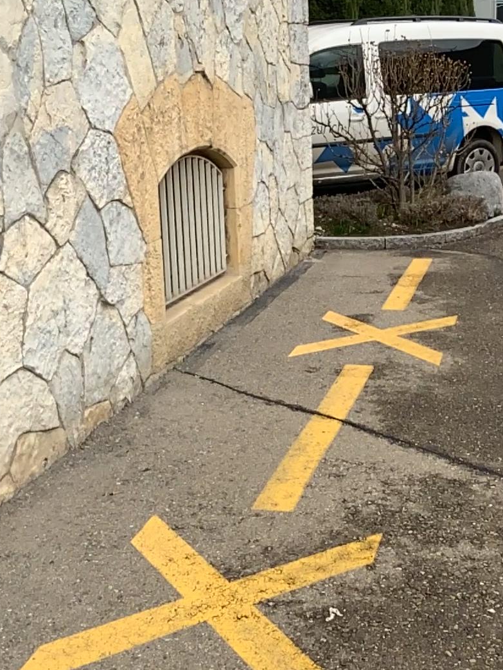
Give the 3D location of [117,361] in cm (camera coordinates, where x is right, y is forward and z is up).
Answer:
(-60, 465, -12)

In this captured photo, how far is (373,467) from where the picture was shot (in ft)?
12.8

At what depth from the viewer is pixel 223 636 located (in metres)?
2.61

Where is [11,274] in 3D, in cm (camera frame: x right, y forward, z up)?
(-84, 368, 21)

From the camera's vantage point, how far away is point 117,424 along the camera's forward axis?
4519mm

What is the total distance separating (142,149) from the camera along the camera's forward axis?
473 cm

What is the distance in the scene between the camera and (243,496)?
369 cm

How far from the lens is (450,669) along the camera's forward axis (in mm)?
2584

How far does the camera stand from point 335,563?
8.41ft

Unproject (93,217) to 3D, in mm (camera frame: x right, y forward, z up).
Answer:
(-653, 4324, 490)

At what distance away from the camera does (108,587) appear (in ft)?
10.1

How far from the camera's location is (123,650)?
2.67 metres
